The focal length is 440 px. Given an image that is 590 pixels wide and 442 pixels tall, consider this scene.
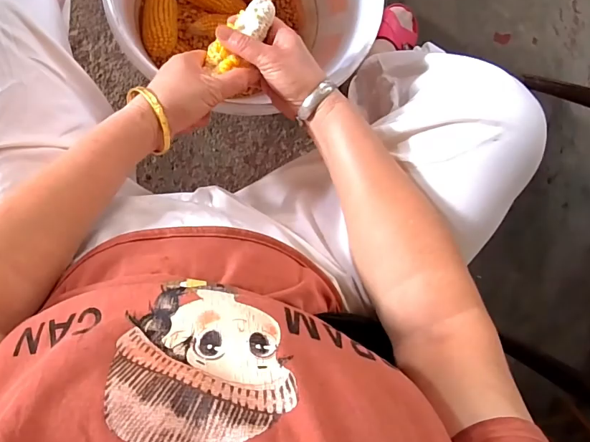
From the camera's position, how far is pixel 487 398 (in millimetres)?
255

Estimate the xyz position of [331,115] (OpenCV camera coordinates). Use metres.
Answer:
(0.035, -0.094, 0.388)

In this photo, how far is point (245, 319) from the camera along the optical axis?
0.757ft

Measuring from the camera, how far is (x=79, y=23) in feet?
2.189

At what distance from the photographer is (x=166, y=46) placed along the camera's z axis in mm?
606

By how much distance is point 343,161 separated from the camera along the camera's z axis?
0.385 m

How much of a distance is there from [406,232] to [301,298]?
3.99 inches

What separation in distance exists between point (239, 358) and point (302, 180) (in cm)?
27.0

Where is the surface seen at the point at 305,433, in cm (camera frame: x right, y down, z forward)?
(0.8, 9.1, 17.6)

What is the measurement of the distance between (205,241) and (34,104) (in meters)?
0.220

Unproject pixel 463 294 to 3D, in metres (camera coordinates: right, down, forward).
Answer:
(0.136, 0.053, 0.331)

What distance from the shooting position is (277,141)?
2.698 feet

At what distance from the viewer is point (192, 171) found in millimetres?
804

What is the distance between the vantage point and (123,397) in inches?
6.71

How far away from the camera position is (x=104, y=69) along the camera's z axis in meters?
0.711

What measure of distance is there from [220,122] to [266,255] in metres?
0.508
